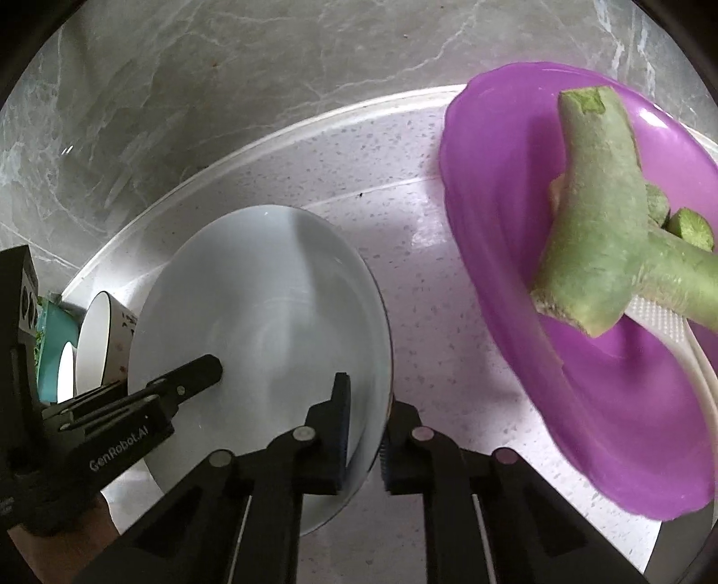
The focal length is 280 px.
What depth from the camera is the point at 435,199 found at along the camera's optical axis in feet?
0.530

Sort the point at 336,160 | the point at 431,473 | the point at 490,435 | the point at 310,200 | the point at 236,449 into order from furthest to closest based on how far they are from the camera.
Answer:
the point at 310,200
the point at 336,160
the point at 236,449
the point at 490,435
the point at 431,473

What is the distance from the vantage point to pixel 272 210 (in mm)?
123

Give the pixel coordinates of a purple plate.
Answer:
[515,269]

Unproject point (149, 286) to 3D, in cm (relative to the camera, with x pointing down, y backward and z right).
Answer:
(-2.7, -23.8, -23.1)

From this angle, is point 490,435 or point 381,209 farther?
point 381,209

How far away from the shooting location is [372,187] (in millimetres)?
179

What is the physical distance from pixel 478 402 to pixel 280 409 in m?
0.110

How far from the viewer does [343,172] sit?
6.85 inches

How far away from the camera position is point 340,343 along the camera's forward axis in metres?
0.139

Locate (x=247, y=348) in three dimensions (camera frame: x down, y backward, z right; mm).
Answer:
(24, -163, -71)

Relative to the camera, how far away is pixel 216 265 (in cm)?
14.7

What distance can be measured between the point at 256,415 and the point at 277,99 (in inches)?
7.63

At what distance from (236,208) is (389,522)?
0.242 meters

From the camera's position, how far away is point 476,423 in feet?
0.394

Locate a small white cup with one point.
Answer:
(96, 346)

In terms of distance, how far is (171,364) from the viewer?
0.144 meters

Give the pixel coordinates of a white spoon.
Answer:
(673, 327)

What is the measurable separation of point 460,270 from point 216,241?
0.453 ft

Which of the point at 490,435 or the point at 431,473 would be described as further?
the point at 490,435
